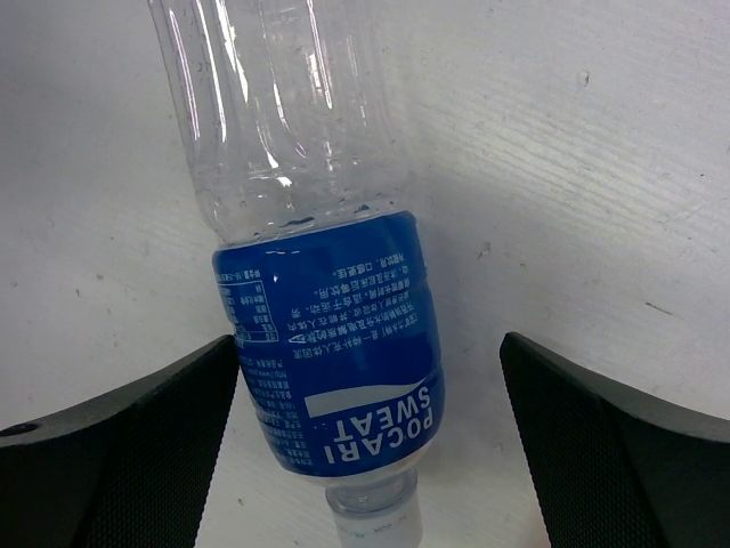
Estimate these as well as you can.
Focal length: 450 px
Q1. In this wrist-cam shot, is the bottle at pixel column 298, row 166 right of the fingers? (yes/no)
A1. no

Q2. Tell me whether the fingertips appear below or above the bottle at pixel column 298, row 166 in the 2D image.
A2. below

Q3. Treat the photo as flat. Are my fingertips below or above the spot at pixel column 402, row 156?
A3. below

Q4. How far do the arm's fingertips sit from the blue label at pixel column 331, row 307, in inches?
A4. 1.4 inches

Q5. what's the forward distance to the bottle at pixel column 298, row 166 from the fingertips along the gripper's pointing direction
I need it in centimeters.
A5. 6.4 centimeters

